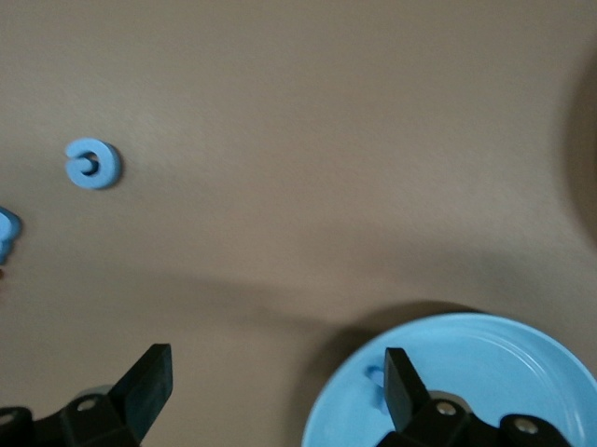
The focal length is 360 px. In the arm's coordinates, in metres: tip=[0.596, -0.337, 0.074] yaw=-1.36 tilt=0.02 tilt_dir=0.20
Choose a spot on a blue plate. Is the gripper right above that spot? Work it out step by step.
Blue plate: at (502, 365)
Spot straight below the gripper: (286, 311)
Offset right in the image ~ 0.141 m
Offset up in the image ~ -0.035 m
Image right, in the arm's axes = (cos(yaw), sin(yaw)) = (cos(-1.36), sin(-1.36)) = (0.209, -0.978)
Image up, in the arm's axes = (-sin(yaw), cos(yaw)) = (0.978, 0.209)
Move = offset right * image right + offset up * image up = 0.141 * (0.209, -0.978) + (-0.035) * (0.978, 0.209) = (-0.005, -0.145) m
Target = tip + move = (0.596, -0.337) + (-0.005, -0.145) = (0.591, -0.482) m
Length of the move = sqrt((-0.005)**2 + (-0.145)**2) = 0.145 m
Lined up (within 0.02 m)? 0.145 >= 0.02, so no
